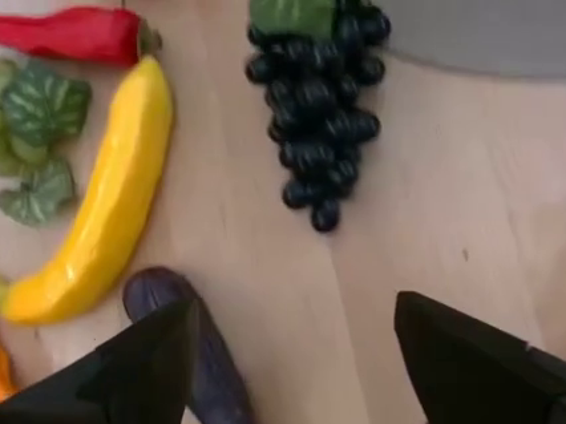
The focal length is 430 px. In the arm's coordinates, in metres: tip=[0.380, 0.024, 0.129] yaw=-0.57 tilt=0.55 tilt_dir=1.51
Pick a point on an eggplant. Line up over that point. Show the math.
Eggplant: at (157, 286)
Spot straight below the gripper: (353, 298)
Error right in the image: about -0.109 m
Error up in the image: about 0.006 m
Image right, in the arm's axes = (cos(yaw), sin(yaw)) = (cos(-0.57), sin(-0.57)) = (0.842, -0.540)
Image up, in the arm's axes = (-sin(yaw), cos(yaw)) = (0.540, 0.842)
Move = error right * image right + error up * image up = -0.109 * (0.842, -0.540) + 0.006 * (0.540, 0.842) = (-0.089, 0.064) m
Target = tip + move = (0.380, 0.024) + (-0.089, 0.064) = (0.291, 0.088) m
Length of the move = sqrt((-0.089)^2 + 0.064^2) = 0.110 m
Lined up before moving (within 0.02 m)? 0.110 >= 0.02, so no
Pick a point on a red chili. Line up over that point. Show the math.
Red chili: at (93, 33)
Spot straight below the gripper: (353, 298)
Error right in the image: about -0.145 m
Error up in the image: about 0.154 m
Image right, in the arm's axes = (cos(yaw), sin(yaw)) = (cos(-0.57), sin(-0.57)) = (0.842, -0.540)
Image up, in the arm's axes = (-sin(yaw), cos(yaw)) = (0.540, 0.842)
Move = error right * image right + error up * image up = -0.145 * (0.842, -0.540) + 0.154 * (0.540, 0.842) = (-0.039, 0.208) m
Target = tip + move = (0.380, 0.024) + (-0.039, 0.208) = (0.341, 0.232) m
Length of the move = sqrt((-0.039)^2 + 0.208^2) = 0.212 m
Lined up before moving (within 0.02 m)? 0.212 >= 0.02, so no
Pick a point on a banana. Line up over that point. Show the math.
Banana: at (55, 294)
Spot straight below the gripper: (353, 298)
Error right in the image: about -0.168 m
Error up in the image: about 0.001 m
Image right, in the arm's axes = (cos(yaw), sin(yaw)) = (cos(-0.57), sin(-0.57)) = (0.842, -0.540)
Image up, in the arm's axes = (-sin(yaw), cos(yaw)) = (0.540, 0.842)
Move = error right * image right + error up * image up = -0.168 * (0.842, -0.540) + 0.001 * (0.540, 0.842) = (-0.141, 0.092) m
Target = tip + move = (0.380, 0.024) + (-0.141, 0.092) = (0.239, 0.116) m
Length of the move = sqrt((-0.141)^2 + 0.092^2) = 0.168 m
Lined up before moving (within 0.02 m)? 0.168 >= 0.02, so no
